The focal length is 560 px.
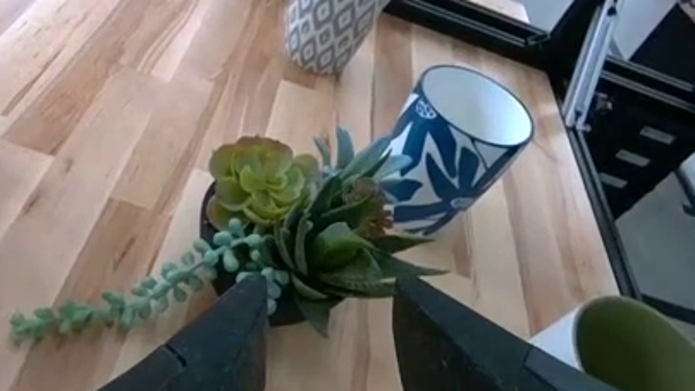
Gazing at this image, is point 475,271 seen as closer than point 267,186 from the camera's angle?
No

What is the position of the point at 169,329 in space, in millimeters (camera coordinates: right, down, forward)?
(-101, 76, 306)

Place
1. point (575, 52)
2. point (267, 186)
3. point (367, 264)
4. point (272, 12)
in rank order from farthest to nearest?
point (575, 52) > point (272, 12) > point (267, 186) > point (367, 264)

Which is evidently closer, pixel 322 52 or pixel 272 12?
pixel 322 52

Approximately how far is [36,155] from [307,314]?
219mm

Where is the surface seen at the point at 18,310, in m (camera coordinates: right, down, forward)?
(-0.176, 0.062, 0.278)

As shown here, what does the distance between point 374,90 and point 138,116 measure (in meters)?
0.238

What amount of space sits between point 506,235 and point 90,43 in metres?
0.379

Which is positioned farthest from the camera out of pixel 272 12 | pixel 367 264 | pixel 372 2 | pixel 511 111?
pixel 272 12

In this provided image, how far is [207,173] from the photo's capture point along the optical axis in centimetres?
39.6

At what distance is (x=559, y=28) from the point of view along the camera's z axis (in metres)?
0.685

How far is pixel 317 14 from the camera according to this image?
19.31 inches

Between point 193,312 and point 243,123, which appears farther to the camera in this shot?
point 243,123

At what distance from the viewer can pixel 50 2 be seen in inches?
18.07

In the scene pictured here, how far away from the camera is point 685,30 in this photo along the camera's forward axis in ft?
8.701

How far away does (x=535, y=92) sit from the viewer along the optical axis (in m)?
0.677

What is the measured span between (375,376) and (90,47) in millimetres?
341

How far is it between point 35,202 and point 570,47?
606 millimetres

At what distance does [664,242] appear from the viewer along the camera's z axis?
85.34 inches

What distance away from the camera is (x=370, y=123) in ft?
1.685

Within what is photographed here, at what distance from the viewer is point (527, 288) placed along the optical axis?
1.452 ft

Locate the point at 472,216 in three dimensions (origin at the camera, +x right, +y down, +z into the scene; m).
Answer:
(0.102, 0.017, 0.477)

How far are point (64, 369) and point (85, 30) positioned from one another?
0.304 m
